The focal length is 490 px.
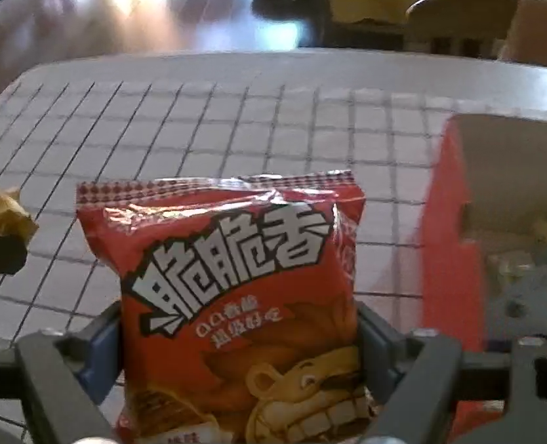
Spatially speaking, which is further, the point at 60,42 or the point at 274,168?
the point at 60,42

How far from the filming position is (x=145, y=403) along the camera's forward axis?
0.115 m

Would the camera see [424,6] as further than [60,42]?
No

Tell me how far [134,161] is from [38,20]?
279.0cm

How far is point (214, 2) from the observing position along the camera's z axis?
2590mm

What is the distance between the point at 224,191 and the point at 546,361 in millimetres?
99

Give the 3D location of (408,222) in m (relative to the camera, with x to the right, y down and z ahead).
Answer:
(0.109, 0.001, 0.386)

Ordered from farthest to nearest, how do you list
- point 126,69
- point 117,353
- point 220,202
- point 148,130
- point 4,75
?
point 4,75, point 126,69, point 148,130, point 220,202, point 117,353

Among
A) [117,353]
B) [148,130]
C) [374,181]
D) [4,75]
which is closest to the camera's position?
[117,353]

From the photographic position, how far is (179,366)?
0.117m

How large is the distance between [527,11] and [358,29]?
133.7cm

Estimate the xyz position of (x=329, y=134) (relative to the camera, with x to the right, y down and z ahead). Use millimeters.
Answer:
(54, -84, 464)

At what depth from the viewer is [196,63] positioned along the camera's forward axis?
0.564m

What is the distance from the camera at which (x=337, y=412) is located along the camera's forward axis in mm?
115

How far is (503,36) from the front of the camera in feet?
2.278

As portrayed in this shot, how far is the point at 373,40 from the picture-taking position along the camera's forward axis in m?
1.948

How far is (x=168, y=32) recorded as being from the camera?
7.745 ft

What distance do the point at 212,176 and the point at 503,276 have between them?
257mm

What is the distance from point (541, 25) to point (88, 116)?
67.6 centimetres

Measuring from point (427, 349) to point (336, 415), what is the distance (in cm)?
3.6

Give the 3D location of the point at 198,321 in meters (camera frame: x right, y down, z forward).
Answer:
(-0.019, 0.025, 0.120)

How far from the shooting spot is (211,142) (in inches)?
18.16

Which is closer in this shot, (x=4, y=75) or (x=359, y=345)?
(x=359, y=345)
